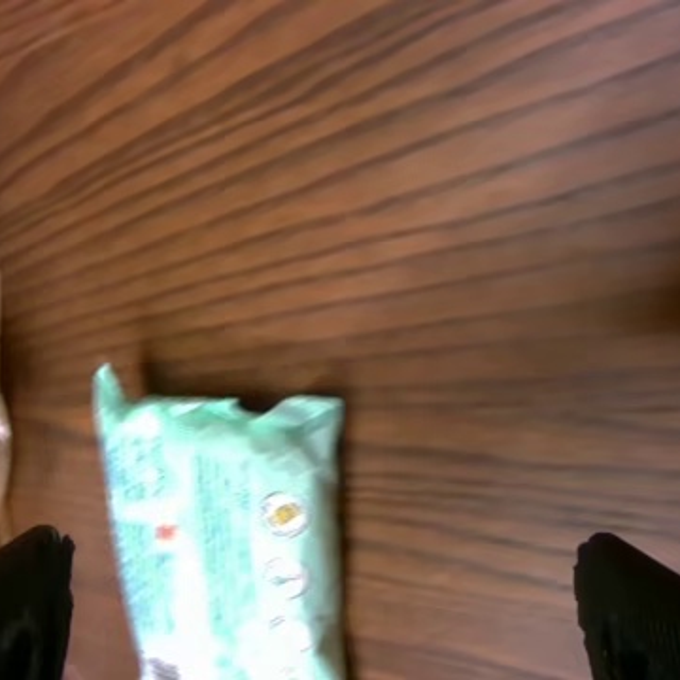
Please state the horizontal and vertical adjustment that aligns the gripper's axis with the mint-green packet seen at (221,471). 3.1 cm left and 2.8 cm down
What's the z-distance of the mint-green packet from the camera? 16.1 cm
